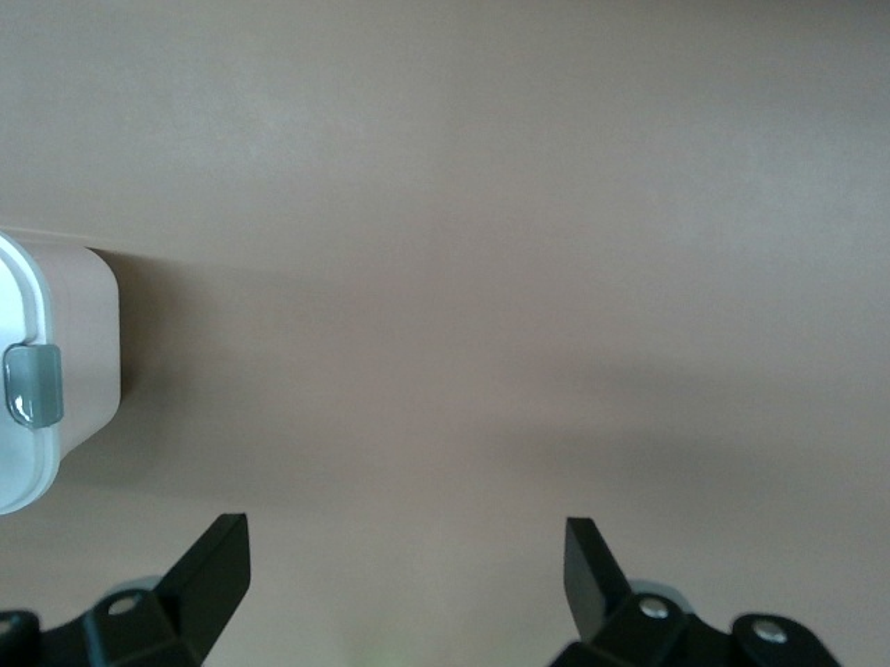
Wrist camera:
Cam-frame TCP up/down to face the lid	up
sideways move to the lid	left by 307 millimetres
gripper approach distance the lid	250 millimetres
